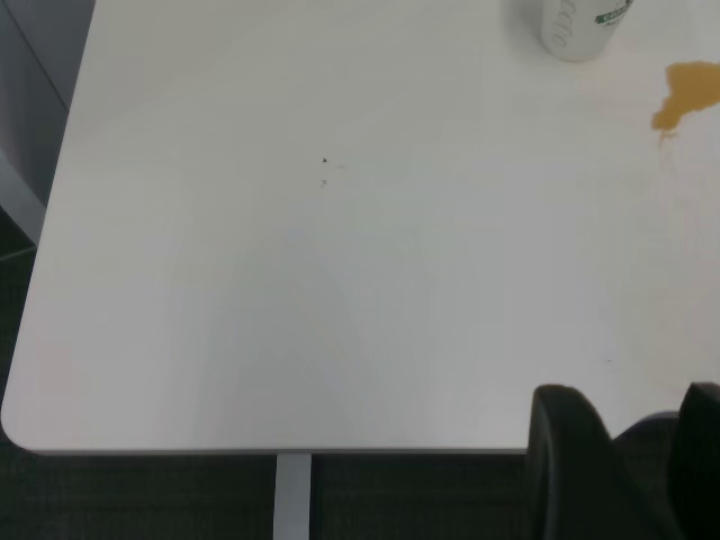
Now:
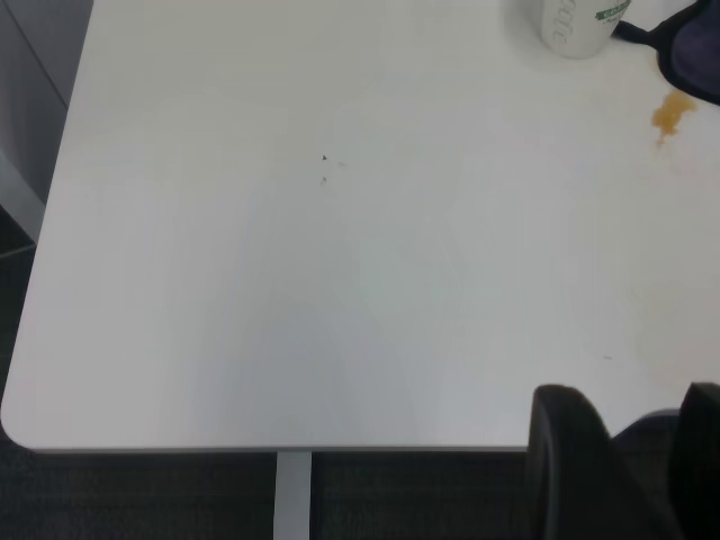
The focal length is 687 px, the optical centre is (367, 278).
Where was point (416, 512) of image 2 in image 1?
[416, 515]
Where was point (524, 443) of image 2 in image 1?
[524, 445]
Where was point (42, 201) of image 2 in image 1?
[42, 204]
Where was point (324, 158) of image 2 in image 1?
[324, 161]
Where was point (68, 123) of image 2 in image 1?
[68, 125]
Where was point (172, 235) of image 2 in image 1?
[172, 237]
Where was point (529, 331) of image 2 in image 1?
[528, 333]
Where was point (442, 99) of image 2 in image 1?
[442, 102]
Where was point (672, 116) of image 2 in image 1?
[671, 119]
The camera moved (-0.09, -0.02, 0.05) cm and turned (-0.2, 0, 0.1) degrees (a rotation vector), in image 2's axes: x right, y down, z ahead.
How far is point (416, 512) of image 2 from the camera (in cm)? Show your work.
Match in image 1: (416, 515)
Lens distortion: small
Without the rotation = (416, 515) rotated by (0.2, 0, -0.1) degrees = (416, 512)
Shift in x = 416 − 416 = 0 px, too small to triangulate
Depth ≈ 135.4 cm
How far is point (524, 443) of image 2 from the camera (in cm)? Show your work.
Match in image 1: (524, 445)
Lens distortion: small
Without the rotation = (524, 445) rotated by (0.2, 0, -0.1) degrees = (524, 442)
Shift in y = 442 − 443 = -1 px, too small to triangulate
Depth ≈ 46.2 cm
